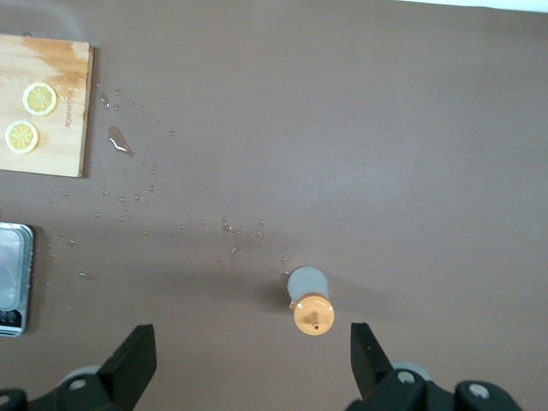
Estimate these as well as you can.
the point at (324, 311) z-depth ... 43.1 centimeters.
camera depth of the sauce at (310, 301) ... 43.4 centimeters.
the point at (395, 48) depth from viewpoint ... 57.9 centimeters.
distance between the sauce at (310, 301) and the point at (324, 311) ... 2.1 centimeters.
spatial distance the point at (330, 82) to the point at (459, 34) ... 23.9 centimeters.
